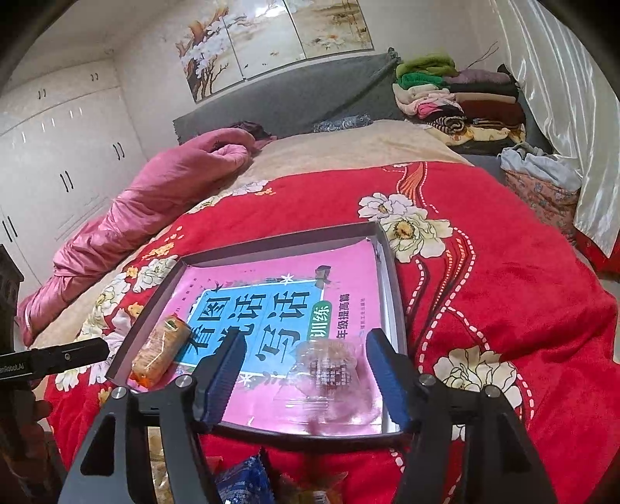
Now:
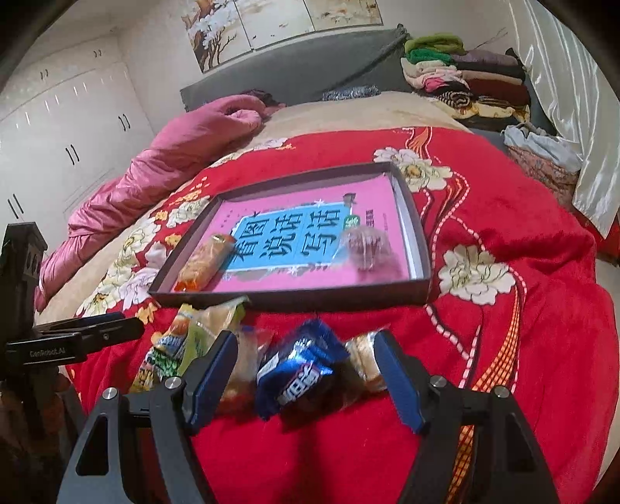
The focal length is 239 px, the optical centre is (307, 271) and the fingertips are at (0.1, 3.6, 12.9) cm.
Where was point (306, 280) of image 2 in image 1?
[258, 399]
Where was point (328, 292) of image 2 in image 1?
[277, 436]
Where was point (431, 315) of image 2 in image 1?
[401, 465]
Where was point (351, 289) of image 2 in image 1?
[304, 438]
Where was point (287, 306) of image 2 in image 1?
[236, 431]
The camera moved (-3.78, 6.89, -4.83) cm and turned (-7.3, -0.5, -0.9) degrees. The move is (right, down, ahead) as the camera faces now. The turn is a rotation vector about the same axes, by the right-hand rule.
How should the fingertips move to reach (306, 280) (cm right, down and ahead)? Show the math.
Same point in image 1: (258, 399)
Lens distortion: too large to triangulate
Depth ≈ 22.9 cm
Right of the camera = (x - centre x) * depth / focal length = (306 - 307) * 22.9 / 239 = -0.1 cm
Down from the camera = (y - centre y) * depth / focal length = (280 - 271) * 22.9 / 239 = 0.9 cm
From the fingertips = (right, down, depth) - fingertips = (-0.1, 0.9, 22.9) - (0.1, 3.6, 12.9) = (-0.2, -2.7, 10.0) cm
Is that point where the fingertips would close? no
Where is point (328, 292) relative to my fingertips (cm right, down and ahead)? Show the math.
Same point in image 1: (277, 436)
Lens distortion: too large to triangulate
Depth ≈ 17.9 cm
Right of the camera = (x - centre x) * depth / focal length = (328 - 307) * 17.9 / 239 = 1.6 cm
Down from the camera = (y - centre y) * depth / focal length = (292 - 271) * 17.9 / 239 = 1.6 cm
From the fingertips = (right, down, depth) - fingertips = (1.6, 1.6, 17.9) - (0.1, 3.6, 12.9) = (1.5, -2.0, 5.0) cm
Is that point where the fingertips would close? no
